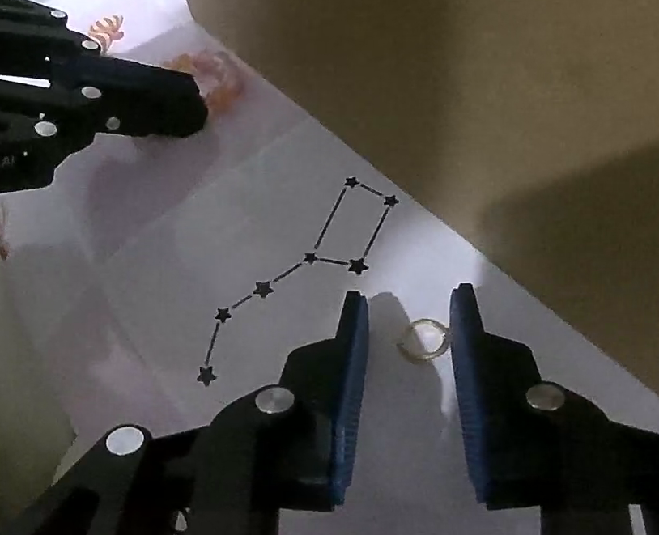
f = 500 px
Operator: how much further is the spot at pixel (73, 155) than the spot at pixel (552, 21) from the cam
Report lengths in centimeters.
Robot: 12.8 cm farther.
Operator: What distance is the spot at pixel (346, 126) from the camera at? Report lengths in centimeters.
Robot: Approximately 15.9 cm.
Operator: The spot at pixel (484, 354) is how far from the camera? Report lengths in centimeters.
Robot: About 9.0 cm.
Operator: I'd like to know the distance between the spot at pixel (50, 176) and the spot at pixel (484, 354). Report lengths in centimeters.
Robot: Best guess: 12.7 cm.
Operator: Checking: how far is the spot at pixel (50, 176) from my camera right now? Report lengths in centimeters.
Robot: I'd say 13.1 cm.
